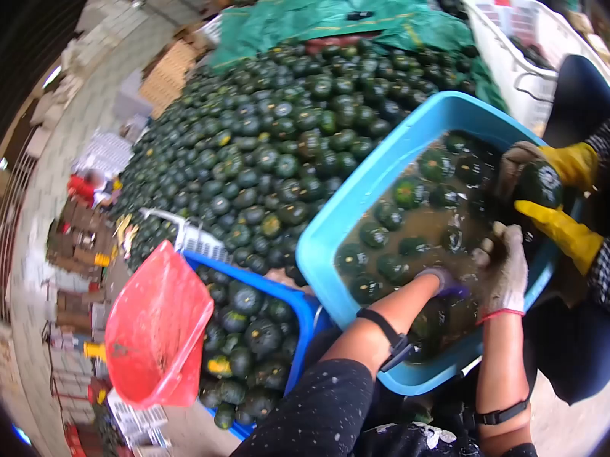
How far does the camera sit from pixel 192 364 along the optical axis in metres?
0.431

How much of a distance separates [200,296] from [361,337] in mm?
391

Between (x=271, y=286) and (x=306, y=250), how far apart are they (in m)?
0.120

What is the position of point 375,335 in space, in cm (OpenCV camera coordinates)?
(9.6, 14.8, 29.0)

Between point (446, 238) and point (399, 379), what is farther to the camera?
point (446, 238)

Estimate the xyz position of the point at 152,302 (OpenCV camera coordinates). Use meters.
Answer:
(-0.548, 0.269, 0.683)

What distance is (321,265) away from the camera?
22.85 inches

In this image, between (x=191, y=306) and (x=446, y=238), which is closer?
(x=446, y=238)

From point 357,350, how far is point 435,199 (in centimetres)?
41.8

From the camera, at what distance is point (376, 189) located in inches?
22.60

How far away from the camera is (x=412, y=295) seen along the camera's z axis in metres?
0.361

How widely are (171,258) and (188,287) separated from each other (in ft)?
0.563

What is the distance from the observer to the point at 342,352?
274 mm

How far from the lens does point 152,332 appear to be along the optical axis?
2.207ft

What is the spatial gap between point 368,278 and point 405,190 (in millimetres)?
241

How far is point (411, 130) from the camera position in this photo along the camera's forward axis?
0.479 metres

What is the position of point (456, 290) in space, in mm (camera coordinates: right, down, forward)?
(309, 129, 396)

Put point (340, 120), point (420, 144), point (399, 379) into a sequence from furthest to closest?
point (340, 120)
point (420, 144)
point (399, 379)

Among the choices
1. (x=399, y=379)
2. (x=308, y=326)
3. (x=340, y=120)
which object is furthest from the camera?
(x=340, y=120)

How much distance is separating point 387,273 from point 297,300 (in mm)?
221

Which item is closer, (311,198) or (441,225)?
(441,225)

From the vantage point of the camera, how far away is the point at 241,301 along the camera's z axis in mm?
544

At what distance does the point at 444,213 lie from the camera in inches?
19.61
